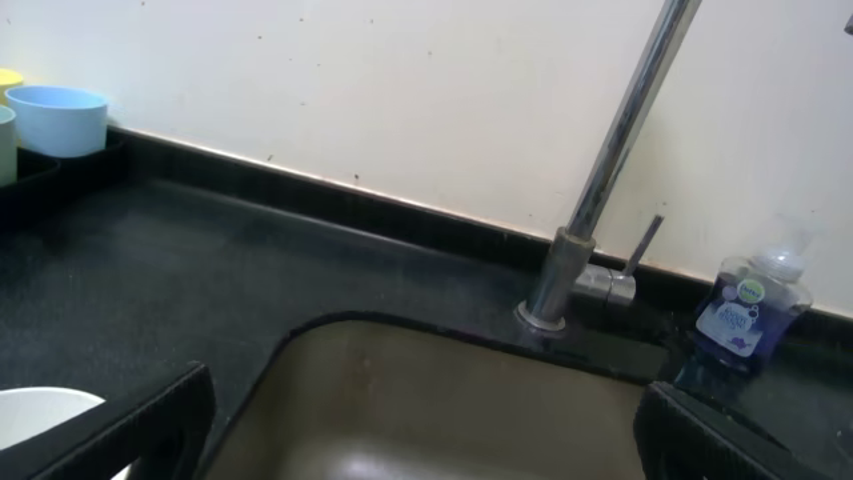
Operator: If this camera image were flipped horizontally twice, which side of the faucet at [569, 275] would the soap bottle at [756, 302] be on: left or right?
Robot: right
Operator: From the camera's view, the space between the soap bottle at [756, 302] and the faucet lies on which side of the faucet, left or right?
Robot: right
